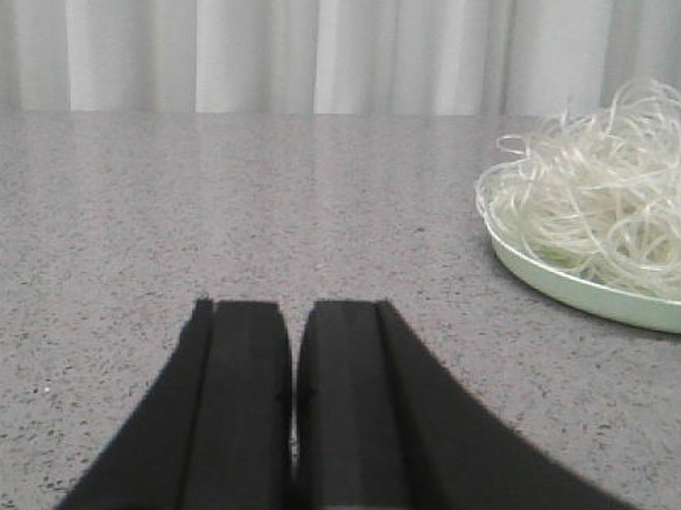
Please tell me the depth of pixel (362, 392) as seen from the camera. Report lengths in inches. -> approximately 3.8 inches
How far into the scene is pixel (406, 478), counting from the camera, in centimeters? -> approximately 8.3 centimeters
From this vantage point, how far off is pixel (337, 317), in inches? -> approximately 4.5 inches
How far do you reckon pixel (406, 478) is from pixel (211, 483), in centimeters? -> approximately 2.1 centimeters
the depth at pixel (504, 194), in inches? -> approximately 16.8 inches
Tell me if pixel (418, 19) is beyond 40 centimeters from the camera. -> yes
